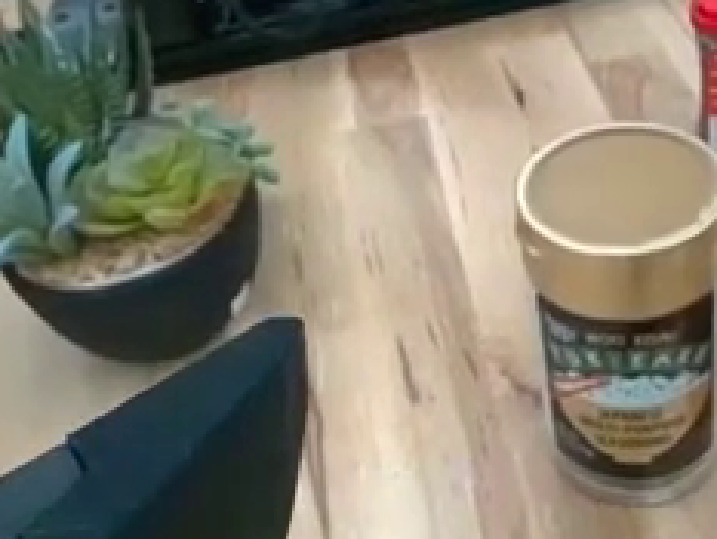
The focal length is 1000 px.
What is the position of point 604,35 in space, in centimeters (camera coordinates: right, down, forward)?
(13.7, -13.0, 53.4)

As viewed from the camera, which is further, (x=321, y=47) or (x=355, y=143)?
(x=321, y=47)

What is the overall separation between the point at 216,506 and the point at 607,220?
0.750 ft

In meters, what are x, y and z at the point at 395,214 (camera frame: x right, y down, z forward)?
(0.018, -0.026, 0.457)

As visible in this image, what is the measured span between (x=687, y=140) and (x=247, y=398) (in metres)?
0.219

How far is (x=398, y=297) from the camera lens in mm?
415

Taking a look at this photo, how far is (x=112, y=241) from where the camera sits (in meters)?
0.371

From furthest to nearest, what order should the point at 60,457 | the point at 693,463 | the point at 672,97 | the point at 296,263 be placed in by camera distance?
the point at 672,97 > the point at 296,263 > the point at 693,463 > the point at 60,457

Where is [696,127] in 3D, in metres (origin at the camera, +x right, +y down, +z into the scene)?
(0.162, -0.067, 0.459)

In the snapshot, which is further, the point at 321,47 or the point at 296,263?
the point at 321,47

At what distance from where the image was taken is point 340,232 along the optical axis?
456mm

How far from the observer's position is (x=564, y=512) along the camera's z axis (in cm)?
32.5

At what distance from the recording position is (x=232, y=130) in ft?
1.445

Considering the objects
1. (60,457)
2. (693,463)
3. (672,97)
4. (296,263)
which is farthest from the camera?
(672,97)

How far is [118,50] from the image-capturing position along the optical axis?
40.3 centimetres

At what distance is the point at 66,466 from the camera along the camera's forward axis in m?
0.073

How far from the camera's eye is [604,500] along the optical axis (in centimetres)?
32.5

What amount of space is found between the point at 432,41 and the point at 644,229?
30.8 centimetres

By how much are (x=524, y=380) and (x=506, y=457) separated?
3.4 centimetres

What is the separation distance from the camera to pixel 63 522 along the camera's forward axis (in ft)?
0.214

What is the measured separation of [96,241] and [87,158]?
0.110 feet

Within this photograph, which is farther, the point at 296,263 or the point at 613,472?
the point at 296,263

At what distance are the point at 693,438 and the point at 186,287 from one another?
189mm
